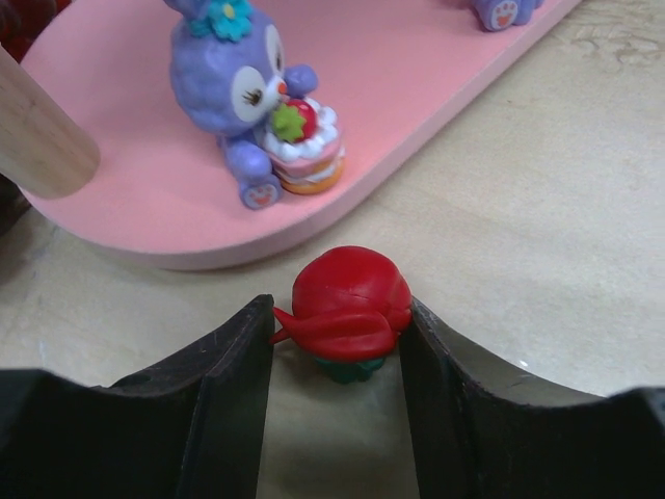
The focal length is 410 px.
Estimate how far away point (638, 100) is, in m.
0.184
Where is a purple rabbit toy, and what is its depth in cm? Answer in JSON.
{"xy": [230, 75], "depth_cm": 10.2}
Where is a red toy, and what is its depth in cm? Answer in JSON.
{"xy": [351, 295], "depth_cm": 10.4}
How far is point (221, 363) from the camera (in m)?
0.085
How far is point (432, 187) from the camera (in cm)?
17.4
